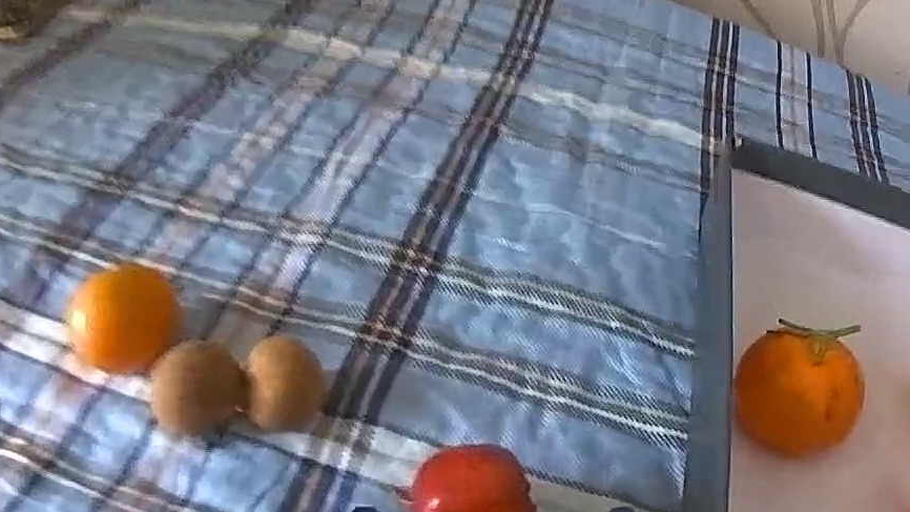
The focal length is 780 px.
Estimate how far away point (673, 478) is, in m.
0.212
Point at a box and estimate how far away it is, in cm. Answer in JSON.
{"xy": [903, 205], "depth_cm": 27.0}
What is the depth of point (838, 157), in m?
0.360
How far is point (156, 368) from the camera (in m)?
0.212
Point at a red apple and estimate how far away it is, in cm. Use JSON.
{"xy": [474, 505], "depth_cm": 17.0}
